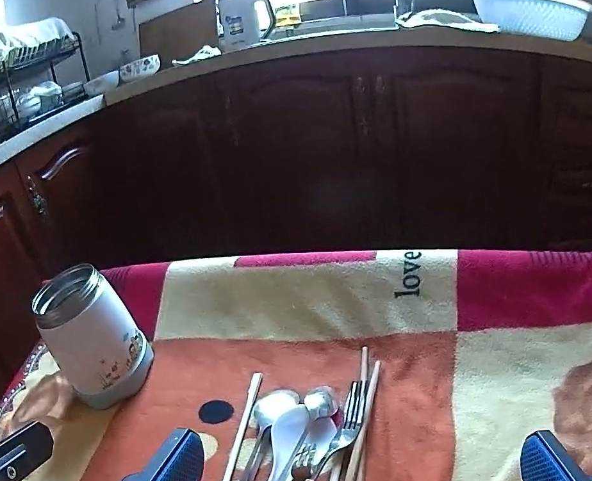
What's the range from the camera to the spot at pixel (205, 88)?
I'd estimate 1033 mm.
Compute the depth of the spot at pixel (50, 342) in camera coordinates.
The camera is 332 mm from the spot at pixel (50, 342).
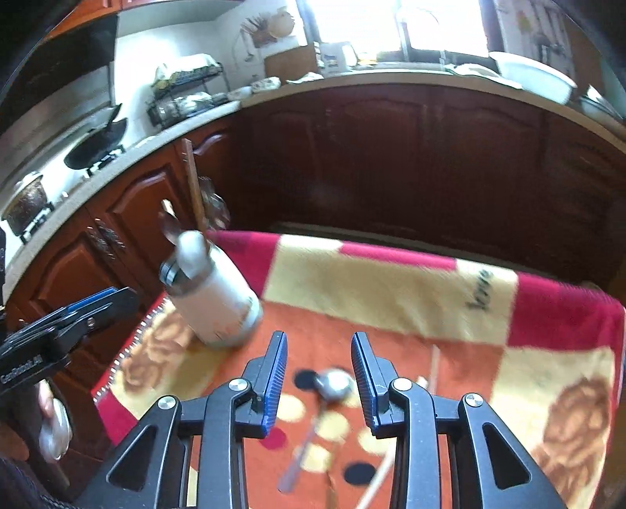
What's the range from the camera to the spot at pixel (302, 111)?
I'd estimate 792 mm.
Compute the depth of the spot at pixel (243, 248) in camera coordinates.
The camera is 393 mm from the spot at pixel (243, 248).
